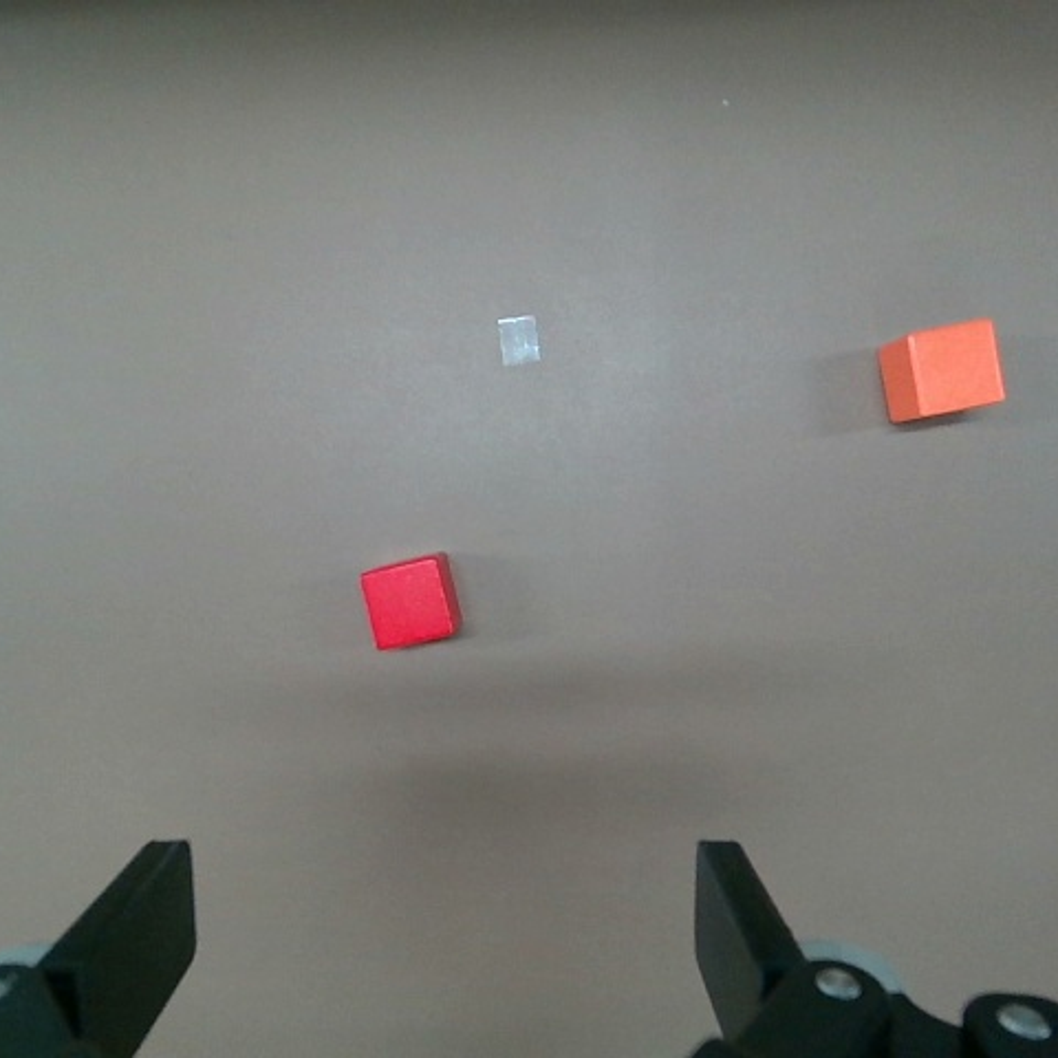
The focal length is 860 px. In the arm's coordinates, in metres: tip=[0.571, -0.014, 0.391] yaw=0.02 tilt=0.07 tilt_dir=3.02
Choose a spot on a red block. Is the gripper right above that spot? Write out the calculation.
Red block: at (413, 607)
Going straight down, the gripper lands at: (526, 586)
Error right in the picture ≈ -0.066 m
Error up in the picture ≈ -0.006 m
Picture right, in the arm's axes = (cos(yaw), sin(yaw)) = (cos(0.02), sin(0.02)) = (1.000, 0.020)
Picture up, in the arm's axes = (-sin(yaw), cos(yaw)) = (-0.020, 1.000)
Move = error right * picture right + error up * picture up = -0.066 * (1.000, 0.020) + (-0.006) * (-0.020, 1.000) = (-0.066, -0.007) m
New position = tip + move = (0.571, -0.014) + (-0.066, -0.007) = (0.505, -0.021) m
Length of the move = sqrt((-0.066)^2 + (-0.007)^2) = 0.066 m
Lined up (within 0.02 m)? 0.066 >= 0.02, so no
